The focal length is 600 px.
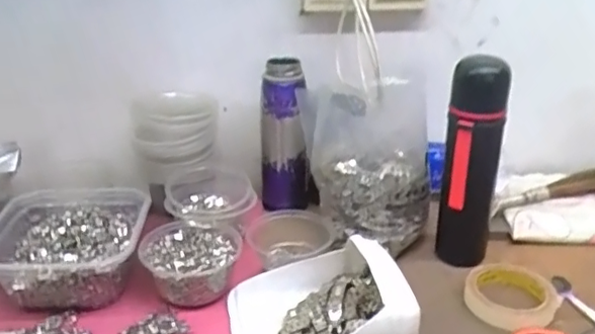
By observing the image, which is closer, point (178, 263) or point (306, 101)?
point (178, 263)

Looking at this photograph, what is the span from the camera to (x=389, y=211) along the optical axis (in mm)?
731

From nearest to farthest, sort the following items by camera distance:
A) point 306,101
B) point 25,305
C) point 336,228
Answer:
point 25,305 → point 336,228 → point 306,101

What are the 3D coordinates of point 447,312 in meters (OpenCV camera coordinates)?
(0.165, 0.159, 0.658)

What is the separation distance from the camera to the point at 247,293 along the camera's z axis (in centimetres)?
67.4

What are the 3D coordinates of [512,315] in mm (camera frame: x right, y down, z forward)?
(233, 161, 651)

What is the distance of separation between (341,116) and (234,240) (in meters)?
0.20

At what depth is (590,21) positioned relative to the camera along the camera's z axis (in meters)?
0.91

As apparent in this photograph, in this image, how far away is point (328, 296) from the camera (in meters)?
0.64

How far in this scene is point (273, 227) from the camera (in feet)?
2.44

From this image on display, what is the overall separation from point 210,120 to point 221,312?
0.26 metres

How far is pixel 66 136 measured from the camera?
30.83 inches

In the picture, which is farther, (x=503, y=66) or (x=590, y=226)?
(x=590, y=226)

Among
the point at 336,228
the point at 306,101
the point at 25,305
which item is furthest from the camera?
the point at 306,101

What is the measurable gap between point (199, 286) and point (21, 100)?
295 mm

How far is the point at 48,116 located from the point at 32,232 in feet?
0.46

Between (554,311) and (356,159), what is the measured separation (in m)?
0.28

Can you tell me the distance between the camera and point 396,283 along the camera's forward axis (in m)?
0.58

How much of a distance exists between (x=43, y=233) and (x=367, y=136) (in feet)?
1.36

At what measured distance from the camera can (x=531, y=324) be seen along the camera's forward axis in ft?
2.12

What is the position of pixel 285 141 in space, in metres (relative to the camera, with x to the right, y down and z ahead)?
(-0.016, -0.036, 0.836)

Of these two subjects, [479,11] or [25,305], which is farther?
[479,11]

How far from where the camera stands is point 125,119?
2.620 feet
